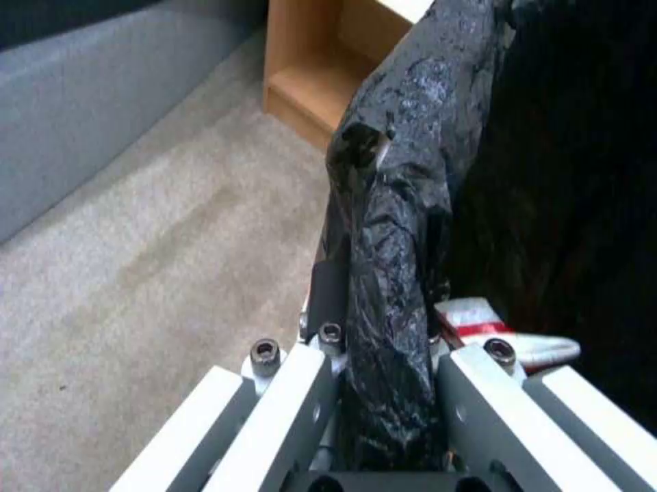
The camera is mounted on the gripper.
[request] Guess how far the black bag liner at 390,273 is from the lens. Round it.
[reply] around 0.09 m
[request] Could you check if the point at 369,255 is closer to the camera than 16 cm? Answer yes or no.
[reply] yes
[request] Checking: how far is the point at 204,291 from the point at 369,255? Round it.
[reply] around 0.48 m
